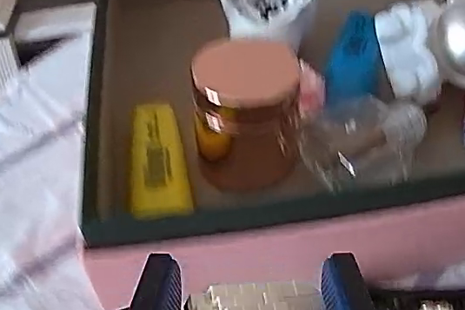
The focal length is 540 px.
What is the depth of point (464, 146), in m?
0.260
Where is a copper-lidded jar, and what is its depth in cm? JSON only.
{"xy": [246, 82], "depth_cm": 21.3}
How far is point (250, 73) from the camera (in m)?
0.217
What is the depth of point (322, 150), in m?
0.239
